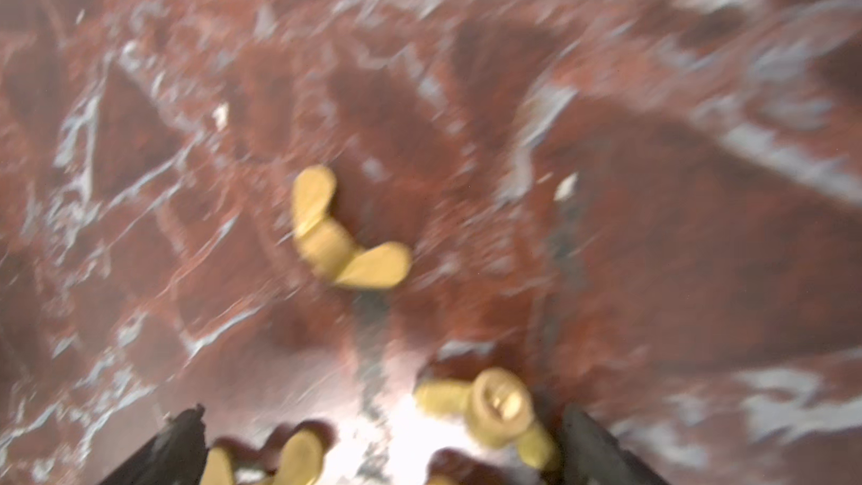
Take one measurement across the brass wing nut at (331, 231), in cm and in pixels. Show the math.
True span: about 3.7 cm
Edges: (292, 192), (389, 288)
Span in pixels = sqrt((389 - 292)^2 + (288 - 192)^2) = 136 px
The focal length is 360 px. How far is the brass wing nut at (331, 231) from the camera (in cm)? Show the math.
Depth = focal length * true span / span in pixels = 360 * 3.7 / 136 = 9.8 cm
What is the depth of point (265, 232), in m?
0.114
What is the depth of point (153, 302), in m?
0.128
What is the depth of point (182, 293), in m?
0.125
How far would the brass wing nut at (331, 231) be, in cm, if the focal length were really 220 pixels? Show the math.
Depth = focal length * true span / span in pixels = 220 * 3.7 / 136 = 6.0 cm
